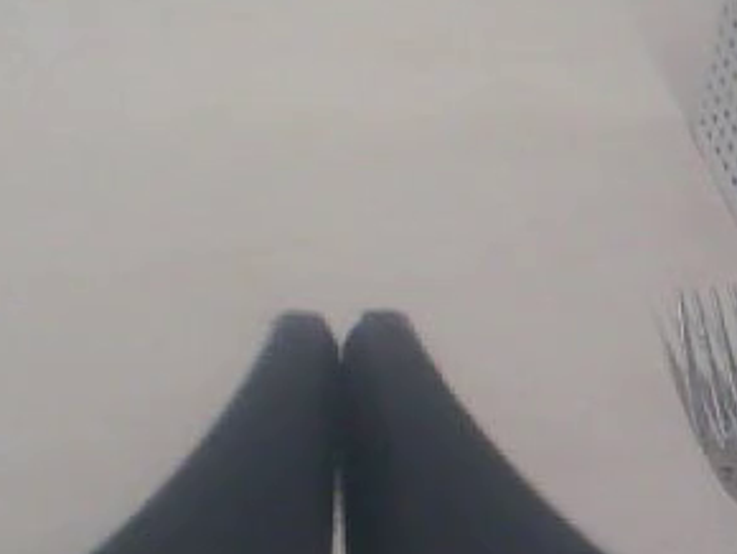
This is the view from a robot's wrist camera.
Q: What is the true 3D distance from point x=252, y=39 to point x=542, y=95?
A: 0.117 meters
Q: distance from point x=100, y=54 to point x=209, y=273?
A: 0.128 meters
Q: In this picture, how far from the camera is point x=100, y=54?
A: 0.475 meters
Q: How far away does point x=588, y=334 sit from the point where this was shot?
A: 0.393 meters
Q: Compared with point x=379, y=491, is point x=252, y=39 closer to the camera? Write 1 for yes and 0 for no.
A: 0
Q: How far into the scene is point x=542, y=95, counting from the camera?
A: 0.486 meters
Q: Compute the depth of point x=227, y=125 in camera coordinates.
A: 0.449 meters
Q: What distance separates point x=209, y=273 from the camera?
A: 0.394 meters
